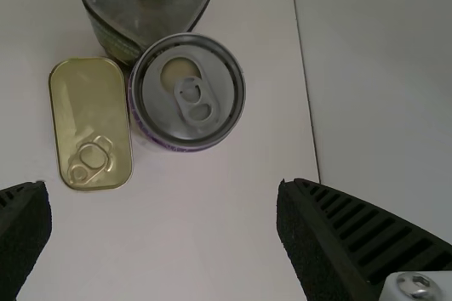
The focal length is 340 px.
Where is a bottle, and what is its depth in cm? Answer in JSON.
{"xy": [149, 14], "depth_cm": 17.1}
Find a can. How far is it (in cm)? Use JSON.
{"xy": [187, 92], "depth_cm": 15.9}
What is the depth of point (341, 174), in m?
0.307
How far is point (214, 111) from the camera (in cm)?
16.1
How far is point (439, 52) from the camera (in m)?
0.196
